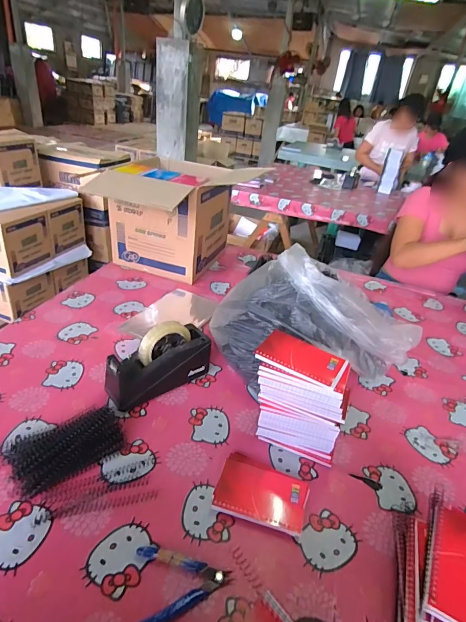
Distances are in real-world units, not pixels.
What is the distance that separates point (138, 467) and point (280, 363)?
28.7cm

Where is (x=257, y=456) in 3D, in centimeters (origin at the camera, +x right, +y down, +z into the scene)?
(4.2, 25.3, 62.6)

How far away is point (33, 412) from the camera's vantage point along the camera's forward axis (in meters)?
0.662

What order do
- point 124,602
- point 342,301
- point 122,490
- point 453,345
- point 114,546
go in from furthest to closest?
point 453,345 → point 342,301 → point 122,490 → point 114,546 → point 124,602

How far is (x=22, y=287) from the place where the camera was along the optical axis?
219.7cm

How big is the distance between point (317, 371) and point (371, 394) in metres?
0.305

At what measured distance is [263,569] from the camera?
0.482 meters

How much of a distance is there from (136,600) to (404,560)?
1.133ft

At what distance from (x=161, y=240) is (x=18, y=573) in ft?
2.774

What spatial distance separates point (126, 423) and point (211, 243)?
0.701 m

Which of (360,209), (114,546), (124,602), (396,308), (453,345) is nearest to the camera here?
(124,602)

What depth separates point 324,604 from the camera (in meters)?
0.454

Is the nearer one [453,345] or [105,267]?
[453,345]

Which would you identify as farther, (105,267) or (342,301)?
(105,267)

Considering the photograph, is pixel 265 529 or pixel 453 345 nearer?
pixel 265 529

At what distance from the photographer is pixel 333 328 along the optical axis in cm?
71.8

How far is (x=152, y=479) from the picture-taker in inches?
22.52

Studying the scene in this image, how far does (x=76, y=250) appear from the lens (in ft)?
8.261

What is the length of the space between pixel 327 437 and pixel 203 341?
0.297 meters

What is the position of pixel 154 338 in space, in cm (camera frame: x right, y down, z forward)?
(-15.0, 5.2, 68.9)

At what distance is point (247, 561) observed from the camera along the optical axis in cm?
48.5

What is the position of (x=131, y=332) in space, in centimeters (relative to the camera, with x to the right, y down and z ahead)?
(-25.6, 5.5, 90.8)

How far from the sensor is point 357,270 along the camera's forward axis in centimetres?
252.3
